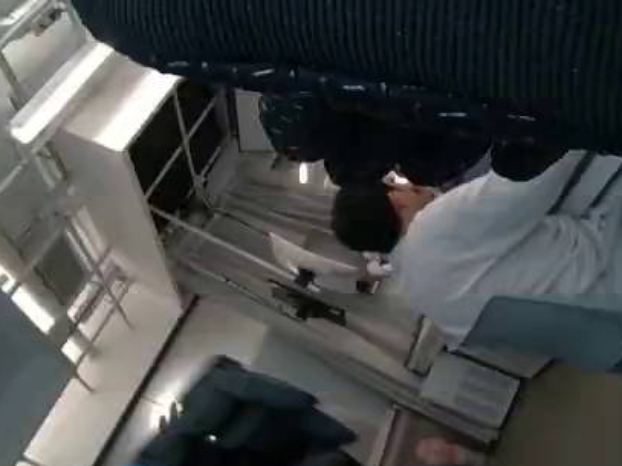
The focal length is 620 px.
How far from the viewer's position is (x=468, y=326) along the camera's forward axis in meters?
1.249

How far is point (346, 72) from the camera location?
0.275 ft

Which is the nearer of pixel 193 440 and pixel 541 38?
pixel 541 38

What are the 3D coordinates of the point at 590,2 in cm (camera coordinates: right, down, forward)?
(3.2, -2.7, 6.9)

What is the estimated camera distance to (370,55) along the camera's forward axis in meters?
0.081

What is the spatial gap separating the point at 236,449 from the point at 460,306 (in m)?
1.018

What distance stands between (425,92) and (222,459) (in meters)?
0.224

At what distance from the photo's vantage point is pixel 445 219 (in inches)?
45.72

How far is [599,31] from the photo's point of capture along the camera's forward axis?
69 millimetres

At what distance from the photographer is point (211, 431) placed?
0.265 metres

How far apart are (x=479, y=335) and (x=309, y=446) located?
103.7 cm

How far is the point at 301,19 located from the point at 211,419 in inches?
8.53

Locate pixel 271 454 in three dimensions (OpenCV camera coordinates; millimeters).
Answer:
(-17, 99, 275)

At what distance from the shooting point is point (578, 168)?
1.066 metres

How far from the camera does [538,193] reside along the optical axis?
103.0 cm

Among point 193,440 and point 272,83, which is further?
point 193,440
